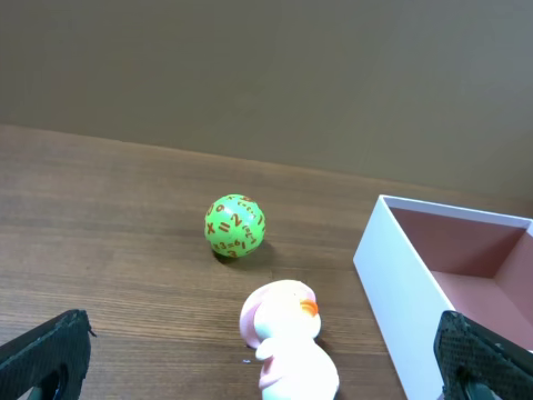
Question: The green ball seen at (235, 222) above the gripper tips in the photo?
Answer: yes

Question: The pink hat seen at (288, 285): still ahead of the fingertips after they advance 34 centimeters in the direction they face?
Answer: no

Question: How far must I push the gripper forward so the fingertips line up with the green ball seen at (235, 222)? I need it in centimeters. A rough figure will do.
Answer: roughly 24 centimeters

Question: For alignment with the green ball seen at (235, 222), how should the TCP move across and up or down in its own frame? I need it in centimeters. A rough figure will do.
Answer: left 3 centimeters; down 10 centimeters

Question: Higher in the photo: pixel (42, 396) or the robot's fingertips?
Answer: the robot's fingertips

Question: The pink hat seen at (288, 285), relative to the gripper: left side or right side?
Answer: right

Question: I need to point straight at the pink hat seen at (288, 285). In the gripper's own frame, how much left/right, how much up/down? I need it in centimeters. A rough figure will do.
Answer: right 2 centimeters; down 12 centimeters

